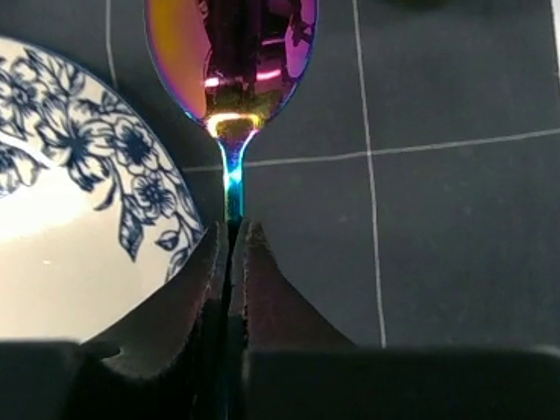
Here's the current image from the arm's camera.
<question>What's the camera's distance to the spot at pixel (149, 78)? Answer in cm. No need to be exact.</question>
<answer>Its depth is about 23cm.</answer>
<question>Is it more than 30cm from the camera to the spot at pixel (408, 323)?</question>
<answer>No.</answer>
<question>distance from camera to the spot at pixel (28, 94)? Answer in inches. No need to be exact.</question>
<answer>Looks like 9in.</answer>
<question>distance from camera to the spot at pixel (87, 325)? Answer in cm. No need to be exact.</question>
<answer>23cm from the camera.</answer>
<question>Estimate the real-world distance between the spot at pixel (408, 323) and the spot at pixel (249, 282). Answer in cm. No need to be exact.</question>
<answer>Approximately 14cm.</answer>
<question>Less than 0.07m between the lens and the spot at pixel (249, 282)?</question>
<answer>No.</answer>
